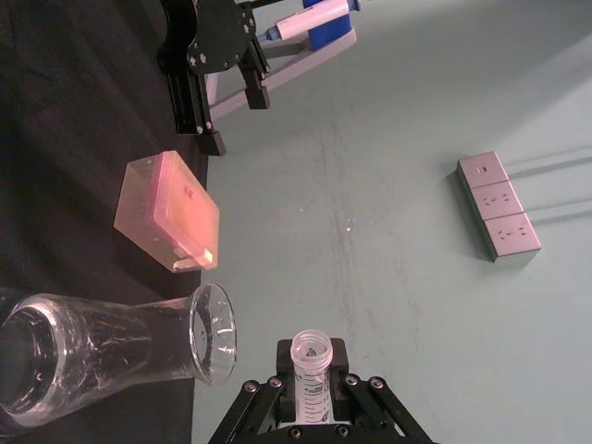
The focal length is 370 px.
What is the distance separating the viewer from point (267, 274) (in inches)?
33.75

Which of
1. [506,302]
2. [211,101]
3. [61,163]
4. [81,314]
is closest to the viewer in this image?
[81,314]

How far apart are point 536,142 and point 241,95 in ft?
2.331

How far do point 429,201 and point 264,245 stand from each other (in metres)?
0.407

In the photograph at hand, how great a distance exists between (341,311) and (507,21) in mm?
968

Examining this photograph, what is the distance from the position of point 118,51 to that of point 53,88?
12.8 centimetres

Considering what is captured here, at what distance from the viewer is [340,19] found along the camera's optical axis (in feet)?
1.748

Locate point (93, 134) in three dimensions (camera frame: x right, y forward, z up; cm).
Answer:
(-18.3, 33.0, 8.0)

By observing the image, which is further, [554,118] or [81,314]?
[554,118]

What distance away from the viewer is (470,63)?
1010 millimetres

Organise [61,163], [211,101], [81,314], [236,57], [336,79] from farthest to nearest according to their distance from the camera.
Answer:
[336,79] > [211,101] > [61,163] > [236,57] > [81,314]

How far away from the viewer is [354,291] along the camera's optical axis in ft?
2.595

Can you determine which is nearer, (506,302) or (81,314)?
(81,314)

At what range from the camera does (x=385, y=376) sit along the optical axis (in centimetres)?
69.6

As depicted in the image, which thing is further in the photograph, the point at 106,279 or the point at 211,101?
the point at 211,101

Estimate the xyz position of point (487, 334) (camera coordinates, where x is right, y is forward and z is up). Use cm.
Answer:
(36.6, 68.9, -21.3)

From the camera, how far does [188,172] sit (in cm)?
38.7

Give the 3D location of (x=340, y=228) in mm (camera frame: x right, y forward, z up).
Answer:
(110, 871, -15)

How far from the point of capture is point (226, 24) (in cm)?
24.6

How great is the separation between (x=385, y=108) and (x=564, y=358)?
705 millimetres

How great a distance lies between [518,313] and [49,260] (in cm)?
76.1

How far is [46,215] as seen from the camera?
263mm

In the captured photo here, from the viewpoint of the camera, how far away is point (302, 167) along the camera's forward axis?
980 millimetres
